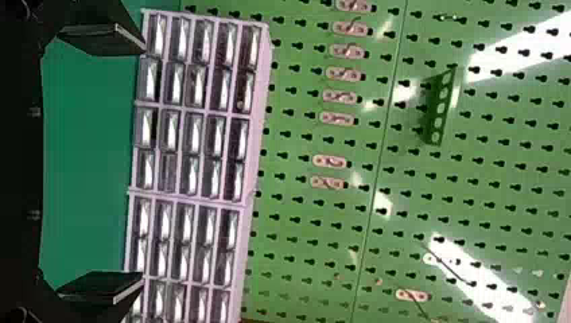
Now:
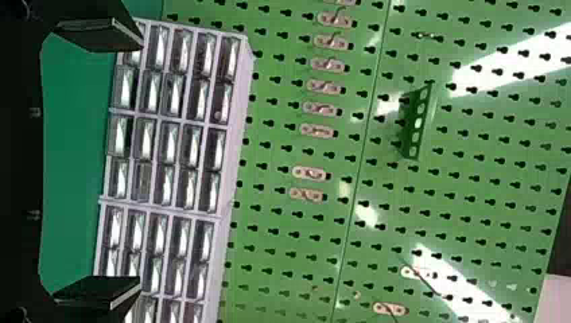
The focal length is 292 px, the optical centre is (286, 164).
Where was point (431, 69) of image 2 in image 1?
[454, 52]
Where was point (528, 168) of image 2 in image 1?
[556, 152]
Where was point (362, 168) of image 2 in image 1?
[383, 156]
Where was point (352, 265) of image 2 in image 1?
[373, 252]
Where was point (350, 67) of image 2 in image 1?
[370, 53]
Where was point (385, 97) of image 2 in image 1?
[406, 83]
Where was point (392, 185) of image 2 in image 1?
[414, 171]
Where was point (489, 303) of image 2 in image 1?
[514, 289]
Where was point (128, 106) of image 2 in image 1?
[153, 99]
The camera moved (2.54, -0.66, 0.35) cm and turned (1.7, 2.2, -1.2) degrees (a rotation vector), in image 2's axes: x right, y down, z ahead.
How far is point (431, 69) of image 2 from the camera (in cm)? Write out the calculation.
Match in image 1: (454, 52)
Lens distortion: small
Without the rotation = (454, 52) rotated by (-1.7, -2.2, 1.2) degrees = (440, 67)
Disparity in x = 440 − 431 = 9 px, too small to triangulate
Estimated depth ≈ 75.4 cm
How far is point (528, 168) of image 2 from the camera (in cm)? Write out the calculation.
Match in image 1: (556, 152)
Lens distortion: small
Without the rotation = (556, 152) rotated by (-1.7, -2.2, 1.2) degrees = (536, 166)
Disparity in x = 536 − 528 = 8 px, too small to triangulate
Estimated depth ≈ 77.6 cm
